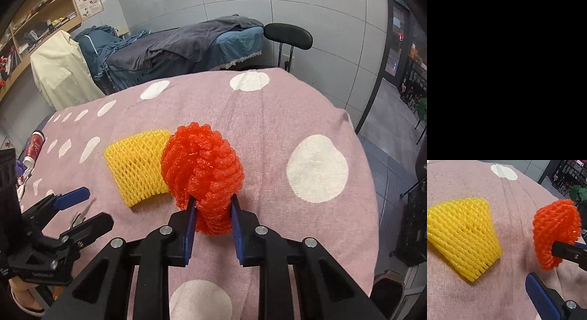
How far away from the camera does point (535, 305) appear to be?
0.334 ft

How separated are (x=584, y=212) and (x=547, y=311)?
216.0 centimetres

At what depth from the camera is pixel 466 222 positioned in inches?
6.10

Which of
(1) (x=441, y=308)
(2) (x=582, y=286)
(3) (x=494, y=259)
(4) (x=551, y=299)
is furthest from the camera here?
(2) (x=582, y=286)

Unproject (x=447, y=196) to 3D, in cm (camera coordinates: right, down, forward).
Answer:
(-8.5, -6.4, 19.3)

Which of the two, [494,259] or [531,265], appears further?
[531,265]

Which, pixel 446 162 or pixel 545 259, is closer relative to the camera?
pixel 545 259

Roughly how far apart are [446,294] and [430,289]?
0.053 feet

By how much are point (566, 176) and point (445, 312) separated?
434.9cm

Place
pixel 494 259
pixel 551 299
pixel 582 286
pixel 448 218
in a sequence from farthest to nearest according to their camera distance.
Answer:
pixel 582 286
pixel 494 259
pixel 448 218
pixel 551 299

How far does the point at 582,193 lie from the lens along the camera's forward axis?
1840 mm

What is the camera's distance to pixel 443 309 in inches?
4.48

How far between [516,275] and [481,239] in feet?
0.25

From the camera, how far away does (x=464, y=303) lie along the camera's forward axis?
13.3 centimetres

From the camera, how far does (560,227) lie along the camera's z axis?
165mm

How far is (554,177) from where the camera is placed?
12.618 ft

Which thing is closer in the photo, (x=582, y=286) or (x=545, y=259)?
(x=545, y=259)

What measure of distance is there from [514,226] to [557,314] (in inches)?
6.57

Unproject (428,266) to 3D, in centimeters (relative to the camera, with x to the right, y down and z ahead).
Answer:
(-7.7, 2.8, 12.9)

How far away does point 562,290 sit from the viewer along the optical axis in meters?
0.23

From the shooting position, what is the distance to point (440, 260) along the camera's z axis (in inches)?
5.53

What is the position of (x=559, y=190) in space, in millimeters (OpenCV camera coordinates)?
(1484, -1259, 3629)

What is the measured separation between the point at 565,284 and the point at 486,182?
230mm
